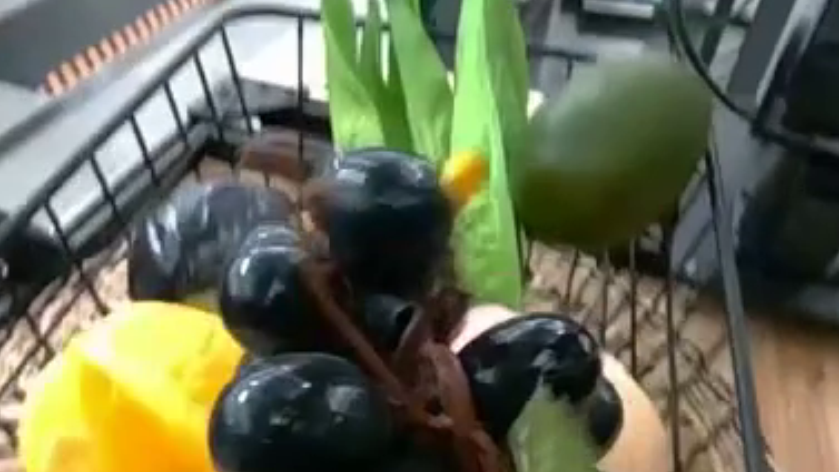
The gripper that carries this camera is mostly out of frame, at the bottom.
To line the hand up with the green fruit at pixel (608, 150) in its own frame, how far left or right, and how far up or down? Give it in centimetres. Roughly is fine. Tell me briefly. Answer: Move 6 centimetres to the right and 3 centimetres up.
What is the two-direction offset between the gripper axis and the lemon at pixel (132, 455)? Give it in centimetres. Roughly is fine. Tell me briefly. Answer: Move 8 centimetres to the left and 3 centimetres down.
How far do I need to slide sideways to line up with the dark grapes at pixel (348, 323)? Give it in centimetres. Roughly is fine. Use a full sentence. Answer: The off-center distance of the dark grapes at pixel (348, 323) from the gripper centerline is 2 centimetres to the left.
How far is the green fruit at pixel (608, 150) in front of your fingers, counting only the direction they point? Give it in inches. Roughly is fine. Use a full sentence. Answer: To be level with the green fruit at pixel (608, 150), the gripper must still advance 7 inches.
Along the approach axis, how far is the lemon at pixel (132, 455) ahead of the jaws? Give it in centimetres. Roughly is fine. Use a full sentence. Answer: Along where the gripper points, the separation between its tips and the lemon at pixel (132, 455) is 5 centimetres.
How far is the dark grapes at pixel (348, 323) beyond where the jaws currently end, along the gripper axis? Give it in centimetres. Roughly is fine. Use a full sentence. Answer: Counting only the direction the gripper points, the dark grapes at pixel (348, 323) is ahead of the jaw tips by 1 centimetre.
